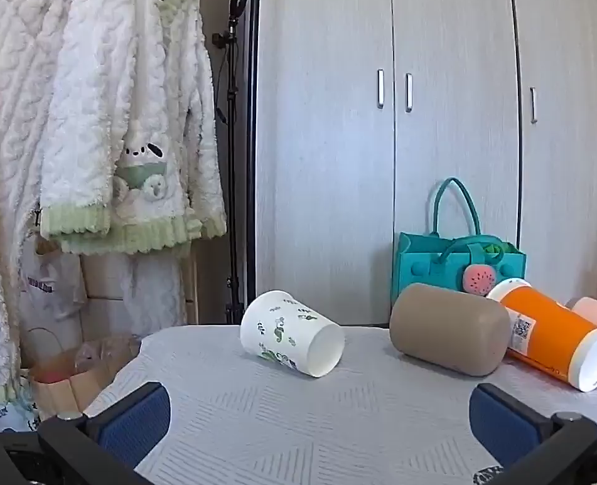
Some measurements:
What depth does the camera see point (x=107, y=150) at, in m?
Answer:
Approximately 0.686 m.
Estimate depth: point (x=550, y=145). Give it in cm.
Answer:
It's 112.3 cm away.
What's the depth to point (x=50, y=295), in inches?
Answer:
Roughly 47.2 in from the viewpoint.
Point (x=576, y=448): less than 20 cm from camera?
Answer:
Yes
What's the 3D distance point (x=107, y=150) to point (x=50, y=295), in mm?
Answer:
718 mm or so.
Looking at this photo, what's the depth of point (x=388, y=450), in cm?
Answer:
About 28.7 cm from the camera.
